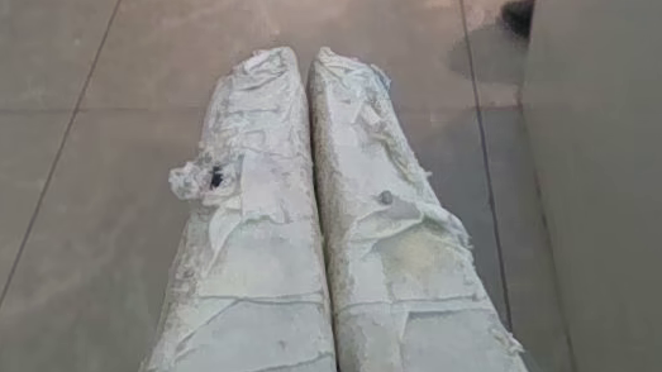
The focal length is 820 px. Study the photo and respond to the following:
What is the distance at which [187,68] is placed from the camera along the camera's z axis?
1.299m

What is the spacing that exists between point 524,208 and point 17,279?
64.9 centimetres

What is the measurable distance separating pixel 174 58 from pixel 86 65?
0.147 m

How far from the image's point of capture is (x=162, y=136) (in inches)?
46.90

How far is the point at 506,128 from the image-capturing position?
3.888ft

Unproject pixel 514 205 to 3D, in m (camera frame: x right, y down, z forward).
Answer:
(0.227, 0.024, 1.084)

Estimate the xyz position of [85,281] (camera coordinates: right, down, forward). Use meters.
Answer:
(-0.309, 0.120, 1.006)

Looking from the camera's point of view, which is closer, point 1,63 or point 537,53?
point 537,53

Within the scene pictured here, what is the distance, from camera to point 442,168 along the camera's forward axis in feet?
3.715

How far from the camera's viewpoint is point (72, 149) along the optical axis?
1172mm

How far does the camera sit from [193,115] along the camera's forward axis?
1212 millimetres

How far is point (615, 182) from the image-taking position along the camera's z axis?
0.771 metres

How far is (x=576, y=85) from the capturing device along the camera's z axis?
0.898 m

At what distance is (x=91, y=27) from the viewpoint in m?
1.397

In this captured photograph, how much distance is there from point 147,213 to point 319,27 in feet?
1.560

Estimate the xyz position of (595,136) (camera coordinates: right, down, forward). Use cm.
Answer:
(25.3, -5.0, 83.5)

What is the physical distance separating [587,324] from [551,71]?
31.6 centimetres

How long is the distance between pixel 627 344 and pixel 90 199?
2.273ft

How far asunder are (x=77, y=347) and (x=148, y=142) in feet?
1.147
